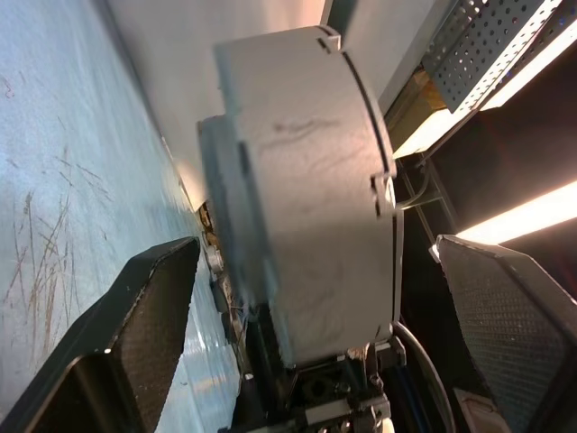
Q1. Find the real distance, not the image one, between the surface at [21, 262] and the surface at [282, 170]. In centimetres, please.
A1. 11.6

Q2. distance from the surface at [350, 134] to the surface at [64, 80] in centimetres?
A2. 25.2

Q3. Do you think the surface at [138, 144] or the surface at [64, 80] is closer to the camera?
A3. surface at [64, 80]

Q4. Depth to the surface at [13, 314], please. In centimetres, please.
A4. 12.1

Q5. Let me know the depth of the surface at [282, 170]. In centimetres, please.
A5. 8.3

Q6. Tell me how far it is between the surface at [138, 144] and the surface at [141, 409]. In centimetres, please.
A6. 47.1

